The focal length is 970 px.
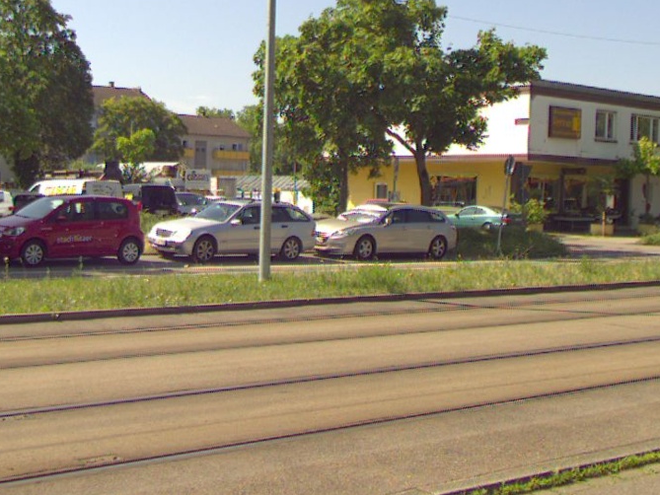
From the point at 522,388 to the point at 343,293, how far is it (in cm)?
605

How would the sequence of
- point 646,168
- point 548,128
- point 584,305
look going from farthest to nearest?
point 646,168
point 548,128
point 584,305

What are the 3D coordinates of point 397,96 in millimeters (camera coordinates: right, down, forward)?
(2173, -4986, 33793)

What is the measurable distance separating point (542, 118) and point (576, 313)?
3589 cm

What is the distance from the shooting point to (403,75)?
2881 centimetres

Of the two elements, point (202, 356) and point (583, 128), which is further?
point (583, 128)

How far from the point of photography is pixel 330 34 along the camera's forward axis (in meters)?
30.1

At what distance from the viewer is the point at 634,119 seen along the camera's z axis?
54699mm

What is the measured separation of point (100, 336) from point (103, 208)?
465 inches

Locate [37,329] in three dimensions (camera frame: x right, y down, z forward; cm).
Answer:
(-301, 83, 972)

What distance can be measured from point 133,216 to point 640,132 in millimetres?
33998

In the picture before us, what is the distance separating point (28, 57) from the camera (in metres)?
55.8

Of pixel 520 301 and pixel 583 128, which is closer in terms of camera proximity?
pixel 520 301

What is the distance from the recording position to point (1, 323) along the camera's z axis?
994 cm

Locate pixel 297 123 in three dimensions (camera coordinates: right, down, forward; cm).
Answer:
(-136, -468, 3832)

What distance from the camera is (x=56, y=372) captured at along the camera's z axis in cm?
766

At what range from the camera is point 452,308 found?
13319 millimetres

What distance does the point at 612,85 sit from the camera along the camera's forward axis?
51585 millimetres

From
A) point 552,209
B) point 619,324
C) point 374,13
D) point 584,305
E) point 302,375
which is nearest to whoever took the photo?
point 302,375

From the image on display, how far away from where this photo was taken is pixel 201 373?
800 cm

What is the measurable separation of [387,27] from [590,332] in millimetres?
24628

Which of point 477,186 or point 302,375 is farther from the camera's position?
point 477,186

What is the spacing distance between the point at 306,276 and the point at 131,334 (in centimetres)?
501
